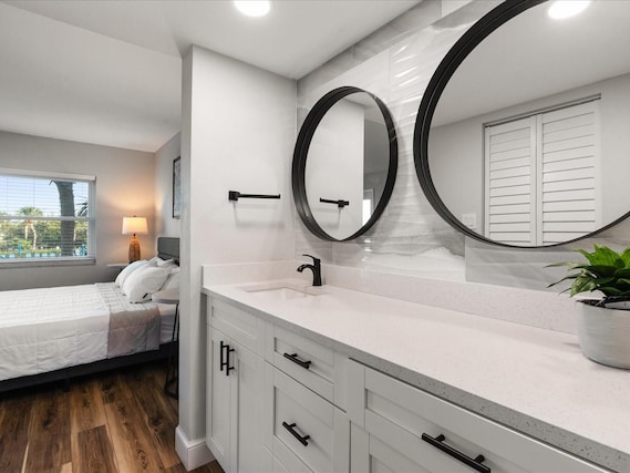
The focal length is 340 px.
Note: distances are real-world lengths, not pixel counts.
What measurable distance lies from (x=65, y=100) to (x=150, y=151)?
198cm

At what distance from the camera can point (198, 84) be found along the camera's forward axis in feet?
6.02

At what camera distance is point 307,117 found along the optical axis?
2041 millimetres

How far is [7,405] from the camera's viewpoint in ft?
8.03

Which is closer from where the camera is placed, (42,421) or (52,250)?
(42,421)

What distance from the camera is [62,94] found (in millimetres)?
3111

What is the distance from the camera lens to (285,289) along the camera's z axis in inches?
74.0

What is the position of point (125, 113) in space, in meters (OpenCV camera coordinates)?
(-1.94, -1.27, 3.59)

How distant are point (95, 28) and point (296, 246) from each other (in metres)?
1.54

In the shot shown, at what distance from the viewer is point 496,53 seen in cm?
120

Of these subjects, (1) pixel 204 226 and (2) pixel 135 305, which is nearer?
(1) pixel 204 226

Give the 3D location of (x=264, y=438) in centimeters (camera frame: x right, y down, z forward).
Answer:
(-19, 78, 132)

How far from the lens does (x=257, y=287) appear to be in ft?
6.12

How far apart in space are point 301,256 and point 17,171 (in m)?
4.40

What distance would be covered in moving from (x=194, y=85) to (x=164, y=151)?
3402mm

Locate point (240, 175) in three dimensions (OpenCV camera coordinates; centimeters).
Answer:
(-42, -35, 197)

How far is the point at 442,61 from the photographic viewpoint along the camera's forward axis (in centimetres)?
133

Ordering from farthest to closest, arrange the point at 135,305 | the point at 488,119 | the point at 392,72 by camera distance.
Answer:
the point at 135,305 → the point at 392,72 → the point at 488,119

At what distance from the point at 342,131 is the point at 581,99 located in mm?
1106

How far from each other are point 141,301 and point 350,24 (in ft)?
9.15

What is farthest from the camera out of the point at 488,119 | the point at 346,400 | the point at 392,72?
the point at 392,72

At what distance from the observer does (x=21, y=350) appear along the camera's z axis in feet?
7.90

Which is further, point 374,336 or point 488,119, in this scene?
point 488,119
